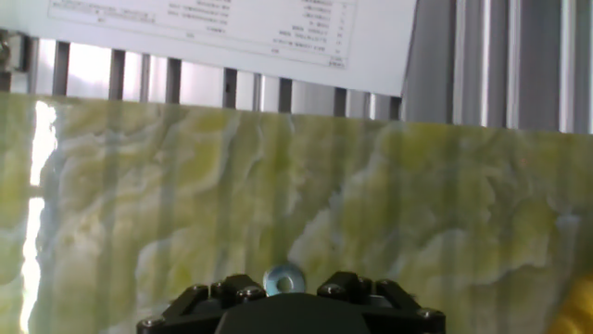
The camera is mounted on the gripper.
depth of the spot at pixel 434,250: 296 millimetres
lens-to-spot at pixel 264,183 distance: 296 millimetres
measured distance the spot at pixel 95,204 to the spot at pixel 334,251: 171 millimetres
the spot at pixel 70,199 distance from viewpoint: 294 millimetres
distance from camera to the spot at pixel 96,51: 299 millimetres
